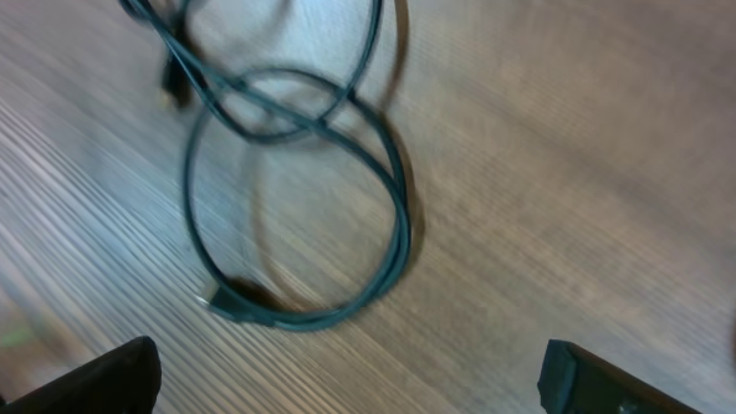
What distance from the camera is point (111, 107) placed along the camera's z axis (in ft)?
0.850

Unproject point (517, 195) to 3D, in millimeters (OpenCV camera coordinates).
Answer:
(71, -5, 192)

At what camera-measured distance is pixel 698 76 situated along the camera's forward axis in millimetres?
167

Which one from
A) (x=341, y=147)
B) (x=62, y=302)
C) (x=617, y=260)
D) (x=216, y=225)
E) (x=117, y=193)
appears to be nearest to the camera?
(x=617, y=260)

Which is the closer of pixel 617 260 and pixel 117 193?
pixel 617 260

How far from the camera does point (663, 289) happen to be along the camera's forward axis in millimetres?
179

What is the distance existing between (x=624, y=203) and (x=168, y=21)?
0.265 m

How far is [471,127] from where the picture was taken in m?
0.195

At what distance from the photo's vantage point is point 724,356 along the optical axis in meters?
0.175

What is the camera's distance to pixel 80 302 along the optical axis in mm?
289

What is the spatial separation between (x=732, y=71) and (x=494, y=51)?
0.301 feet

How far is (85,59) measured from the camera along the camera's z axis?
0.262 metres

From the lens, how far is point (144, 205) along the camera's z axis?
260 mm

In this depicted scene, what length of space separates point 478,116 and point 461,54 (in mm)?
30

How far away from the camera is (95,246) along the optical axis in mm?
278

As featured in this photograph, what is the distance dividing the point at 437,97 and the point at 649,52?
0.089 m

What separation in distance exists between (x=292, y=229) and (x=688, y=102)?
19.3 centimetres

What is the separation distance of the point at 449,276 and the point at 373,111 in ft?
0.305

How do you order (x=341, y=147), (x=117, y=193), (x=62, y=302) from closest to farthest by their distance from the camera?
(x=341, y=147) → (x=117, y=193) → (x=62, y=302)

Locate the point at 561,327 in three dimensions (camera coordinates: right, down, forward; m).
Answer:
(0.092, 0.057, 0.193)

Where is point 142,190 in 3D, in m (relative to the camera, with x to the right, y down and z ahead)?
(-0.148, -0.011, 0.259)

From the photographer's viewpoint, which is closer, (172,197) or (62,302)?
(172,197)

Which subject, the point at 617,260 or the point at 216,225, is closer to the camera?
the point at 617,260
